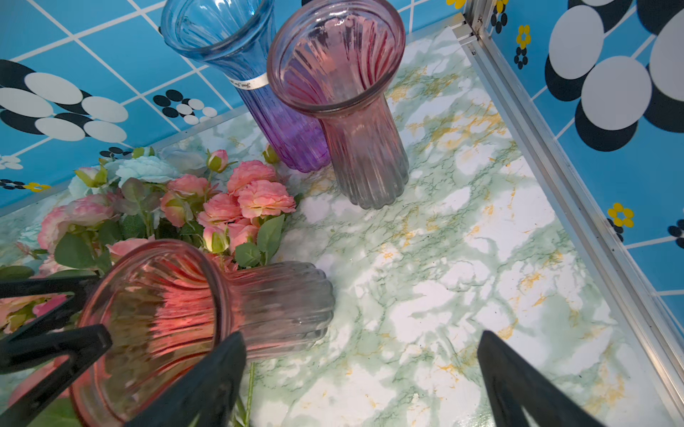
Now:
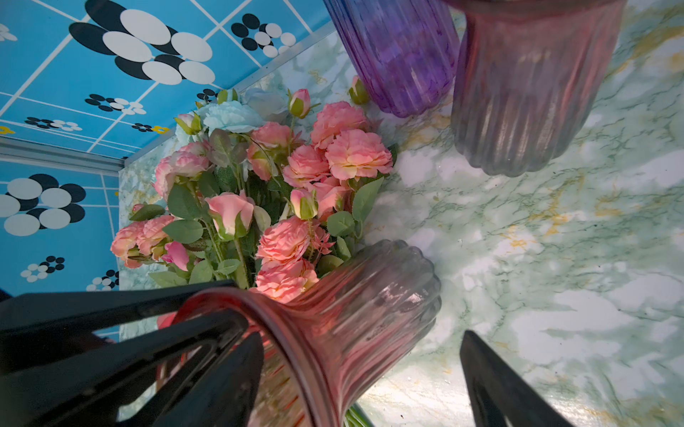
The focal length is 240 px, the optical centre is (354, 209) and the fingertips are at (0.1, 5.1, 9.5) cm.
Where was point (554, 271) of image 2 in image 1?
[411, 271]
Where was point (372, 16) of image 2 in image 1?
[275, 107]
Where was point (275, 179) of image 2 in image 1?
[189, 223]
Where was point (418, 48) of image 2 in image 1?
[311, 129]
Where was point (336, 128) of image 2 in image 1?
[248, 179]
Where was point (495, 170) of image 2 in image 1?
[366, 205]
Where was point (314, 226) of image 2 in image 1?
[226, 261]
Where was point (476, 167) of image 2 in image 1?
[355, 204]
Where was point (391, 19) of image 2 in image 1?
[290, 109]
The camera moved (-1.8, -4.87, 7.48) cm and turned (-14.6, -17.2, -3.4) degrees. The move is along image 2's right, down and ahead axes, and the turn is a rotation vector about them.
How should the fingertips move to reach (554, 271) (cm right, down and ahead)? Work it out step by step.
In image 1: (411, 271)
Lens distortion: small
Corrected for the turn = (411, 271) rotated by (14.6, 17.2, 3.4) degrees = (490, 218)
Disparity in x = 490 - 554 = -64 px
Pixels from centre = 490 - 354 = 136 px
Depth = (focal length * move right - pixels from centre * move ahead) / disparity = (240 * (-1.8) - 136 * 7.48) / (-64) = (-432 - 1017.28) / (-64) = -1449.28 / (-64) = 22.6 cm
Right of the camera ~ 18.8 cm
Down from the camera ~ 5.6 cm
Offset = (right, down, depth) - fingertips = (18.8, 5.6, 22.6) - (0.1, 5.1, 9.5) = (18.7, 0.5, 13.1) cm
Between the fingers? no
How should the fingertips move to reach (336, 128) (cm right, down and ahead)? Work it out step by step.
In image 1: (248, 179)
Lens distortion: small, but non-square pixels can throw off triangulation
Depth by eye ~ 27.6 cm
Right of the camera ~ -2.1 cm
Down from the camera ~ -8.7 cm
Offset = (right, down, depth) - fingertips = (-2.1, -8.7, 27.6) - (0.1, 5.1, 9.5) = (-2.2, -13.8, 18.1) cm
Between the fingers? no
